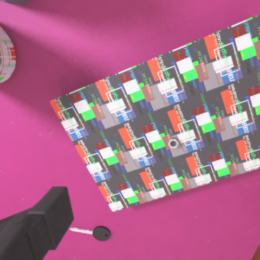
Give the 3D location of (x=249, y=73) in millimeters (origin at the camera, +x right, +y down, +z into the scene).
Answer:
(109, -52, 173)

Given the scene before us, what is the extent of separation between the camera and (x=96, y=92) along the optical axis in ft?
0.694

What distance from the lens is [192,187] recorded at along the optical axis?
22.4cm

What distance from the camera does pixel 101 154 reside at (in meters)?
0.234

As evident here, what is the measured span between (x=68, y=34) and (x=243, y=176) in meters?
0.249

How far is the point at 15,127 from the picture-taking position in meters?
0.274

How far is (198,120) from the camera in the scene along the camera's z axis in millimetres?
198

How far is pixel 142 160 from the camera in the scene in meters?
0.226

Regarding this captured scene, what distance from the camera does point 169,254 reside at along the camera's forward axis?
0.968ft

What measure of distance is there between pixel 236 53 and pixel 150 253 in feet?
0.944

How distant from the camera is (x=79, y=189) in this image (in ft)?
0.940

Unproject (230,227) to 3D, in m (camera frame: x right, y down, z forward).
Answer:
(0.135, 0.132, 0.259)

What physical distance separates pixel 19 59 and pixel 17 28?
0.096ft

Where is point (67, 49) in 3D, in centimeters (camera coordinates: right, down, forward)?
(-6.1, -8.3, 22.8)

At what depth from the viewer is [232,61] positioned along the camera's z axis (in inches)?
6.81
